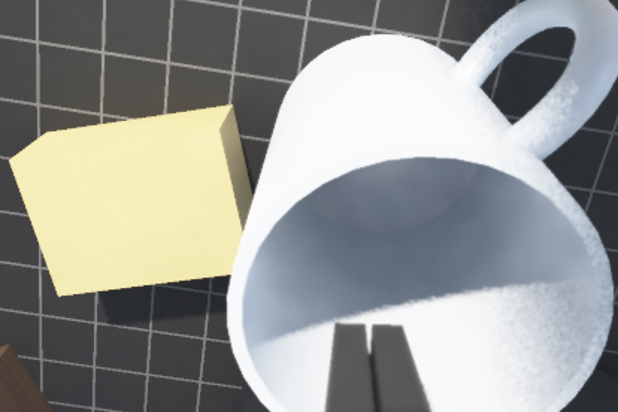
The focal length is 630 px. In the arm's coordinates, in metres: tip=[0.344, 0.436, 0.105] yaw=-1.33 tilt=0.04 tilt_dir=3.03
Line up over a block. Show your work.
Block: at (138, 200)
Where the gripper would land: (352, 142)
Gap right in the image ≈ -0.074 m
Gap up in the image ≈ -0.015 m
Image right, in the arm's axes = (cos(yaw), sin(yaw)) = (cos(-1.33), sin(-1.33)) = (0.238, -0.971)
Image up, in the arm's axes = (-sin(yaw), cos(yaw)) = (0.971, 0.238)
Move = gap right × image right + gap up × image up = -0.074 × (0.238, -0.971) + (-0.015) × (0.971, 0.238) = (-0.032, 0.068) m
Target = tip + move = (0.344, 0.436) + (-0.032, 0.068) = (0.312, 0.504) m
Distance to move = √((-0.032)² + 0.068²) = 0.075 m
Lined up before moving (within 0.02 m)? 0.075 ≥ 0.02, so no
